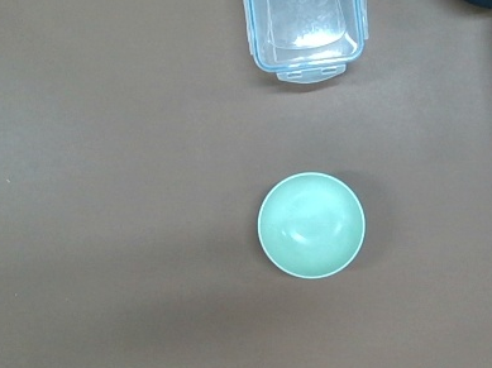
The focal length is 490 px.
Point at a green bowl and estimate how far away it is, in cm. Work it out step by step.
Pixel: (311, 225)
Opposite edges: (273, 187), (348, 262)
Apparent size = √((348 - 273)² + (262 - 187)²) = 106 px
Real size ≈ 13.7 cm
Depth = focal length · real size / apparent size = 490 · 13.7 / 106 = 63.3 cm
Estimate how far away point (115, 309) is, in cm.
67.7
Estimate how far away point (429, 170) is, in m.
0.647
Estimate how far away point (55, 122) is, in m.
0.655
